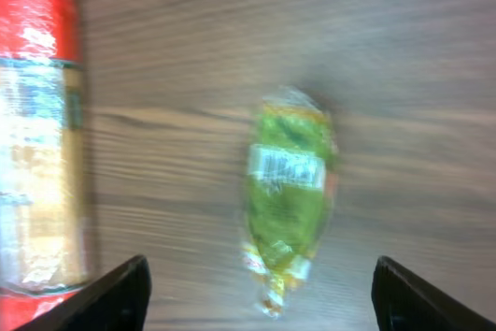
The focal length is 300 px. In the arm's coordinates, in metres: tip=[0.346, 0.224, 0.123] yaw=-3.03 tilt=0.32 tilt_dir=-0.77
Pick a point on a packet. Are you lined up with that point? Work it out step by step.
Packet: pixel (290, 177)
Going straight down, the gripper lands at: (291, 194)
Gap right in the picture ≈ 0.000 m
Gap up in the picture ≈ 0.010 m
Picture right, in the arm's axes = (cos(yaw), sin(yaw)) = (cos(-3.03), sin(-3.03)) = (-0.994, -0.111)
Picture up, in the arm's axes = (-sin(yaw), cos(yaw)) = (0.111, -0.994)
Move = gap right × picture right + gap up × picture up = 0.000 × (-0.994, -0.111) + 0.010 × (0.111, -0.994) = (0.001, -0.010) m
Goal = tip + move = (0.346, 0.224) + (0.001, -0.010) = (0.347, 0.214) m
Length of the move = √(0.001² + (-0.010)²) = 0.010 m
Lined up (within 0.02 m)? 0.010 < 0.02, so yes
